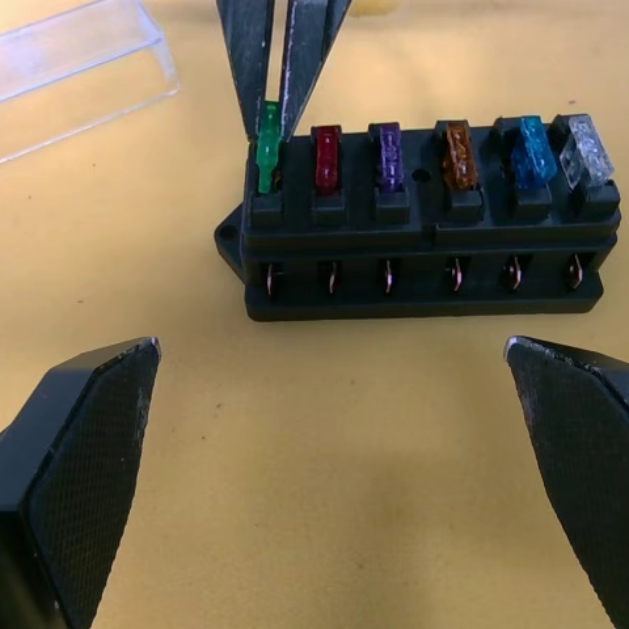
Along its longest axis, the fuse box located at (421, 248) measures 10.3 centimeters.
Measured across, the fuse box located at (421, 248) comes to 5.1 centimeters.
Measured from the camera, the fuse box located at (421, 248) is 13.0 centimeters away.
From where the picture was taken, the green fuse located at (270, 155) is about 12.7 centimeters away.
